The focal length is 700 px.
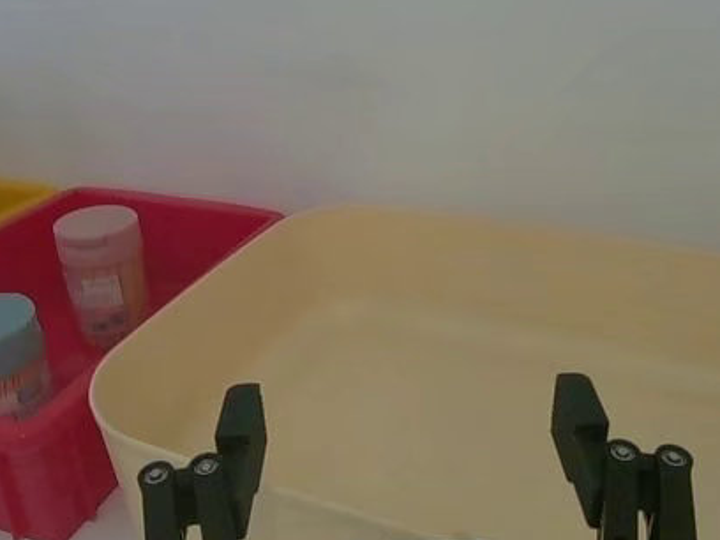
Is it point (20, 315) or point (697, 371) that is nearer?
point (20, 315)

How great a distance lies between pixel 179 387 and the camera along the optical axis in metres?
0.351

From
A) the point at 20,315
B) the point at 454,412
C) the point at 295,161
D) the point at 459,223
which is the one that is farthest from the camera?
the point at 295,161

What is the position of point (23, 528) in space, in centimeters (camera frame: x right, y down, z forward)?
(-14.6, 11.2, 30.7)

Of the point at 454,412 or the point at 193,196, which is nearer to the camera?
the point at 454,412

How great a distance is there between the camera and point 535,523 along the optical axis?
1.047 feet

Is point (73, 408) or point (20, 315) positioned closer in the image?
point (73, 408)

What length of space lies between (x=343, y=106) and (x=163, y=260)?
6.81 inches

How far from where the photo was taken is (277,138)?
18.55 inches

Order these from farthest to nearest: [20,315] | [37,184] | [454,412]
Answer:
[37,184] > [454,412] > [20,315]

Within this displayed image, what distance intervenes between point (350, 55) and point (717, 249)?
0.835 ft

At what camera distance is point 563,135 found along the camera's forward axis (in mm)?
412

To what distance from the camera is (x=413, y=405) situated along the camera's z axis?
392 millimetres

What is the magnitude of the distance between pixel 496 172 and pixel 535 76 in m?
0.064

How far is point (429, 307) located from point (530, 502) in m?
0.160

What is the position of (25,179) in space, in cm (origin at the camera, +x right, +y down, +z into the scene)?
(-26.2, -7.2, 54.8)

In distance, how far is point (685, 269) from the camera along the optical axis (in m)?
0.407

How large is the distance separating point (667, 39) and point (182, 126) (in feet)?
1.040

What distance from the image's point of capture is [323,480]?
1.133 feet

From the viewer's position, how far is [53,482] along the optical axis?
0.959 ft

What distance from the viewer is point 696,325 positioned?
41.4 centimetres

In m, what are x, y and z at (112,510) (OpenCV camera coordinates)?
(-0.114, 0.111, 0.325)

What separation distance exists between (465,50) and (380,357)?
19.3cm
